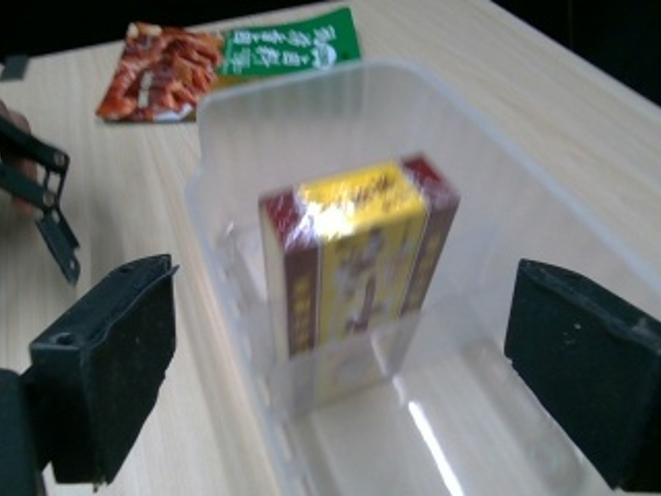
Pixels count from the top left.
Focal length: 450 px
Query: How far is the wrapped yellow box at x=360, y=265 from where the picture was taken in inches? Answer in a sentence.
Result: The camera sees the wrapped yellow box at x=360, y=265 at a depth of 6 inches.
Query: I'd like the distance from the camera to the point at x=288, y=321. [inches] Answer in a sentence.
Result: In camera coordinates, the point at x=288, y=321 has a depth of 6 inches.
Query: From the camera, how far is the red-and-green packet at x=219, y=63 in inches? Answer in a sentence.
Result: The red-and-green packet at x=219, y=63 is at a depth of 16 inches.
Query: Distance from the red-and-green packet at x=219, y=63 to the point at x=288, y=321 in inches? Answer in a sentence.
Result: The actual distance between the point at x=288, y=321 and the red-and-green packet at x=219, y=63 is close to 13 inches.
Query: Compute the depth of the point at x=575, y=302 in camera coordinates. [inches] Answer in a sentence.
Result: In this image, the depth of the point at x=575, y=302 is roughly 3 inches.
